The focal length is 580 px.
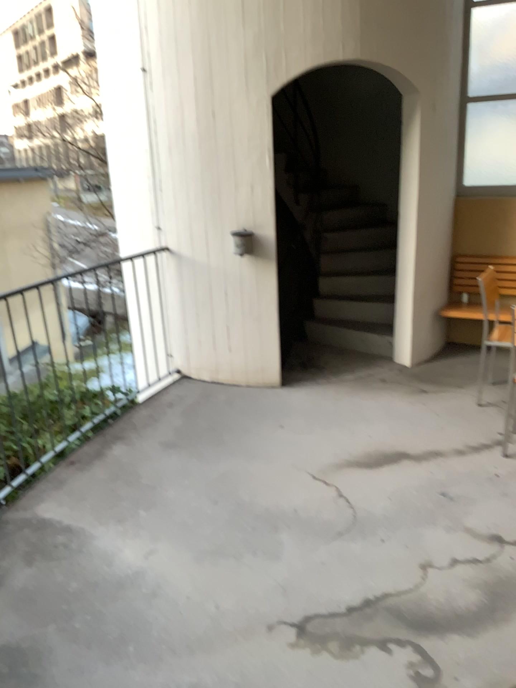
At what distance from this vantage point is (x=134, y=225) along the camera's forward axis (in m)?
4.39

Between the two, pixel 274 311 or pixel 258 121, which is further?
pixel 274 311

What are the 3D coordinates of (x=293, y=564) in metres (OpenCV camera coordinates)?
(0.15, 0.93, 2.35)

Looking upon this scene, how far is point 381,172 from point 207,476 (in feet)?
8.84

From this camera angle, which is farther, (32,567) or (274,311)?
(274,311)

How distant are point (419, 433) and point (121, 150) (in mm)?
2971

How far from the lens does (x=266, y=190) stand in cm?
386

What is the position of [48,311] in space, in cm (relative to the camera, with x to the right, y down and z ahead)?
(-117, -14, 324)

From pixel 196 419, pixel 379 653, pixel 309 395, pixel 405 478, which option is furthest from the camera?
pixel 309 395

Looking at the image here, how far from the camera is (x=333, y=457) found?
3.21 meters

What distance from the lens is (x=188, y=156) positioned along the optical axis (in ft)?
12.9

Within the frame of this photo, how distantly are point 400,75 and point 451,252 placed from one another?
155 cm

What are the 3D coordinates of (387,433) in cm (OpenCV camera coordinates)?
(79, 58, 348)

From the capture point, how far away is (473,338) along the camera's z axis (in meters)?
4.65

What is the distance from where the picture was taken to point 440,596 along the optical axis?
2.15 meters

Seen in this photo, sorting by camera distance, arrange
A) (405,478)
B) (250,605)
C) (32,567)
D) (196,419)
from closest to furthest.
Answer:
1. (250,605)
2. (32,567)
3. (405,478)
4. (196,419)

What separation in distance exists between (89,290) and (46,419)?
2.76 feet

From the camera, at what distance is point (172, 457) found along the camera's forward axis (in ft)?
10.7

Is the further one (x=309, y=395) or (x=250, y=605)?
(x=309, y=395)

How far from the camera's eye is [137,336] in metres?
4.32

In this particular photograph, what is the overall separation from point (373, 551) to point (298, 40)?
118 inches

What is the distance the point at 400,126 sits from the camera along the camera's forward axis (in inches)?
162

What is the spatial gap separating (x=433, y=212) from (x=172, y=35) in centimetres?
230
